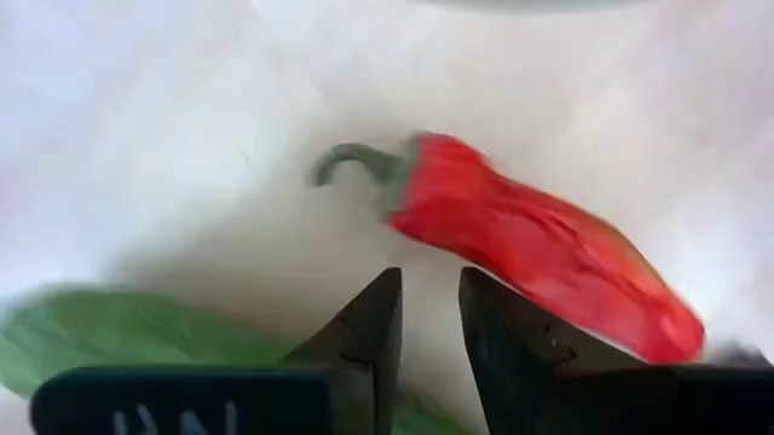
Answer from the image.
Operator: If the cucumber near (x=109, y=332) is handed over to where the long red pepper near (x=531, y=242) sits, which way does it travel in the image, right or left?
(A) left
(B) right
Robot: (B) right
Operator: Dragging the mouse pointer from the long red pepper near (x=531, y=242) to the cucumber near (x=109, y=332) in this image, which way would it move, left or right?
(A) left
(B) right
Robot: (A) left
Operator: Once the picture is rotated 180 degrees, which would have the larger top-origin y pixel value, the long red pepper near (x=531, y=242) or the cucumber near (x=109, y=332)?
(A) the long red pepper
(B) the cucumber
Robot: (A) the long red pepper
